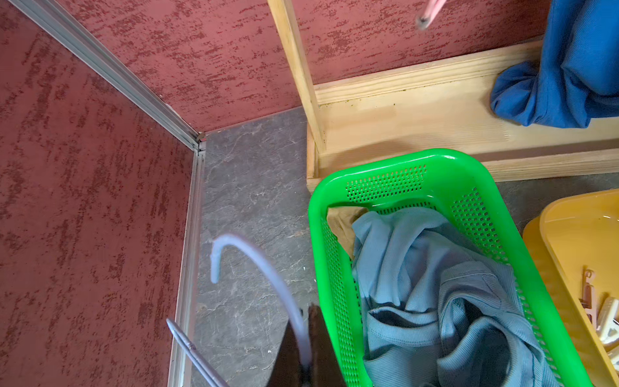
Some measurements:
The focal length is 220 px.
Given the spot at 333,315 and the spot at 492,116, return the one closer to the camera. the spot at 333,315
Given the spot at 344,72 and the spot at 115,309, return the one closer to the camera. the spot at 115,309
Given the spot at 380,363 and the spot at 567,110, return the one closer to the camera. the spot at 380,363
